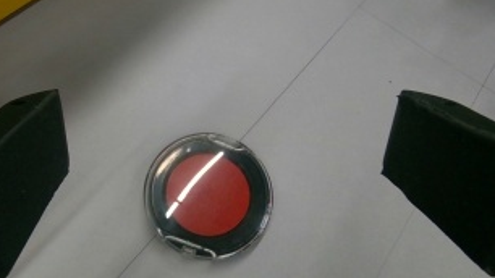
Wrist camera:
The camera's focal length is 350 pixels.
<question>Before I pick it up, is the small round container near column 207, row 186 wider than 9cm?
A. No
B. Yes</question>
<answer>A</answer>
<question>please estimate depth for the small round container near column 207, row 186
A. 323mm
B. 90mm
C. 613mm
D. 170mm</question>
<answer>D</answer>
